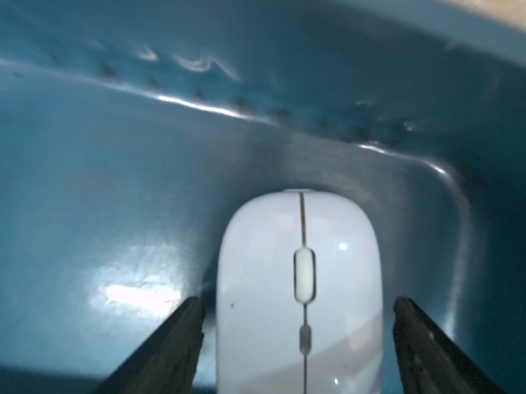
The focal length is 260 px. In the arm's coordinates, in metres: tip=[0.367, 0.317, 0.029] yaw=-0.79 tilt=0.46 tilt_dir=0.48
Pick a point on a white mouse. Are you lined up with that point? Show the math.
White mouse: at (297, 278)
Going straight down, the gripper lands at: (301, 315)
Gap right in the image ~ -0.004 m
Gap up in the image ~ 0.022 m
Image right, in the arm's axes = (cos(yaw), sin(yaw)) = (cos(-0.79), sin(-0.79)) = (0.704, -0.710)
Image up, in the arm's axes = (-sin(yaw), cos(yaw)) = (0.710, 0.704)
Move = gap right * image right + gap up * image up = -0.004 * (0.704, -0.710) + 0.022 * (0.710, 0.704) = (0.013, 0.018) m
New position = tip + move = (0.367, 0.317) + (0.013, 0.018) = (0.380, 0.335) m
Distance to move = sqrt(0.013**2 + 0.018**2) = 0.022 m
Lined up (within 0.02 m)? 0.022 >= 0.02, so no
